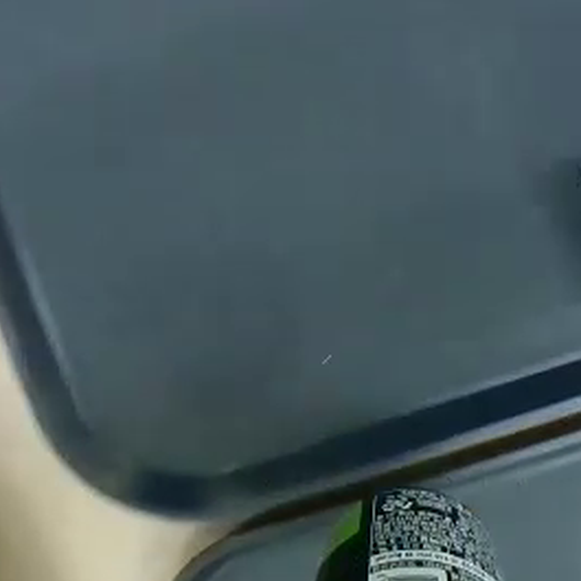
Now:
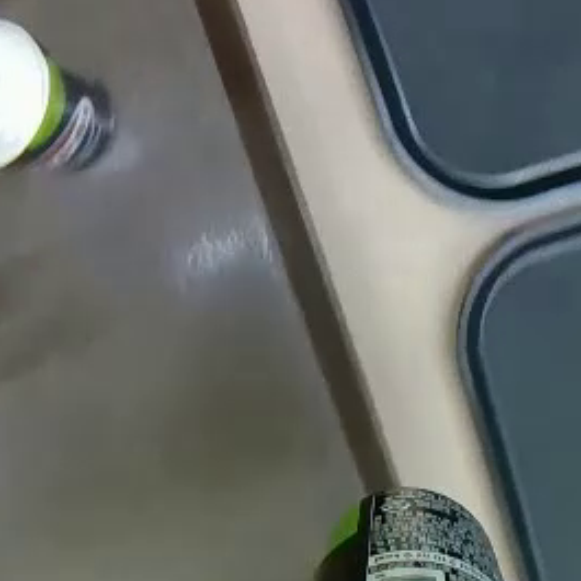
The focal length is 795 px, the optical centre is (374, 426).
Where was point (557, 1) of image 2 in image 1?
[277, 216]
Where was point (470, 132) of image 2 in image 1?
[157, 411]
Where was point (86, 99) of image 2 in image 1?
out of view
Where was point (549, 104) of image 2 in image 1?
[264, 368]
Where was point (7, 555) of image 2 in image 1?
out of view
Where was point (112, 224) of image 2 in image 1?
out of view
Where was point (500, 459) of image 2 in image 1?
out of view
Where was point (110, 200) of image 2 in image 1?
out of view
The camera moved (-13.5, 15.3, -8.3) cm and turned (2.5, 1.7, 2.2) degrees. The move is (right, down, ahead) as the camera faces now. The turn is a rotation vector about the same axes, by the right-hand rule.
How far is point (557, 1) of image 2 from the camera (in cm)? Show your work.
Same point in image 1: (277, 216)
Lens distortion: too large to triangulate
Depth by eye: about 35.1 cm
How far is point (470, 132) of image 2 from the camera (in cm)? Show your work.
Same point in image 1: (157, 411)
Lens distortion: too large to triangulate
Depth by eye: about 36.7 cm
